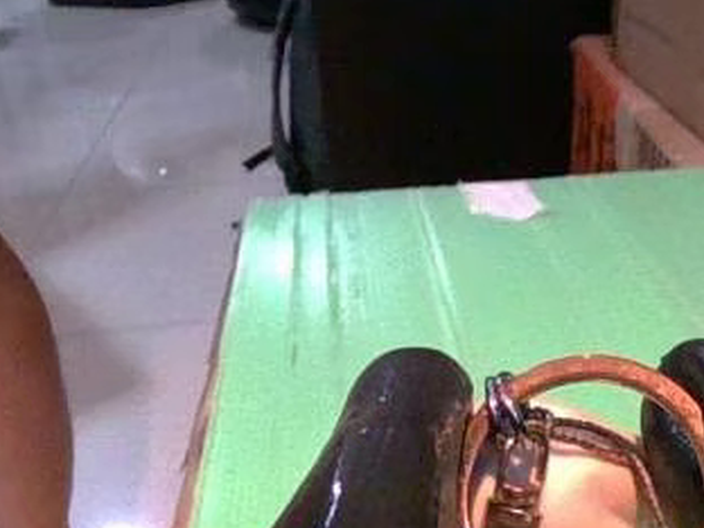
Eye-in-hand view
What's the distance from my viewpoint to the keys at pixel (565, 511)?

8.7 centimetres.

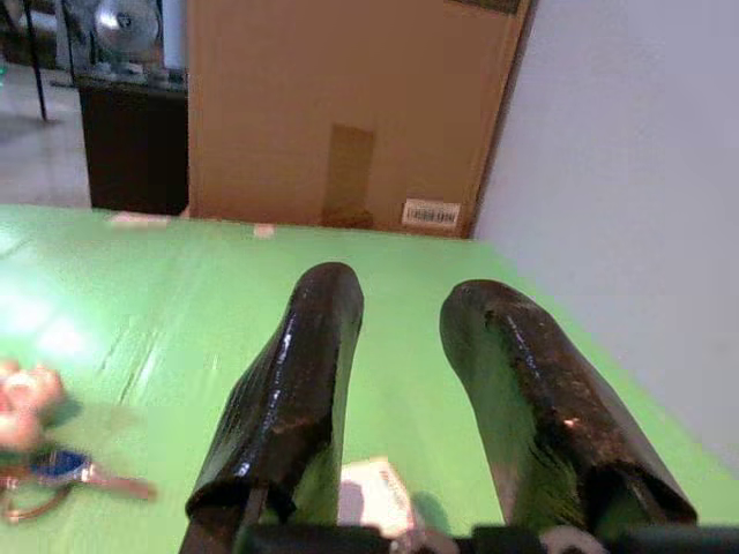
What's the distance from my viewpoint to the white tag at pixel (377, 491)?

19.4 centimetres.

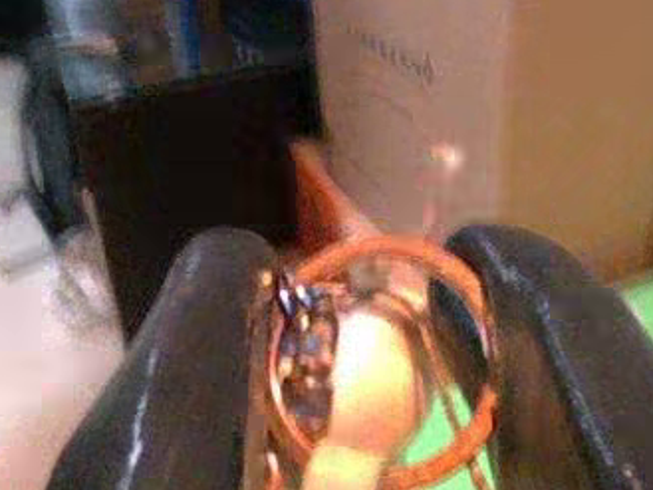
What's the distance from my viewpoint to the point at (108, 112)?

86.0 centimetres.

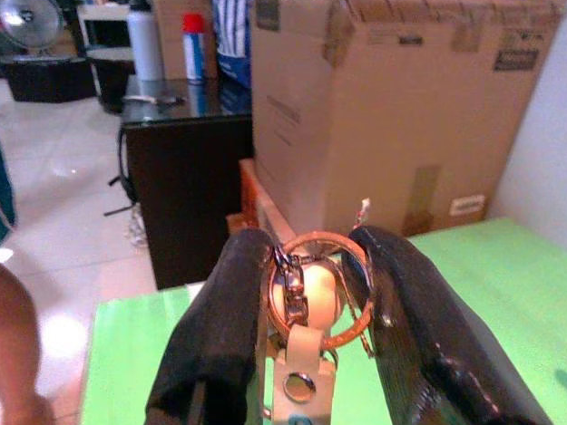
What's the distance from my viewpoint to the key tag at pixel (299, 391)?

8.6 centimetres.

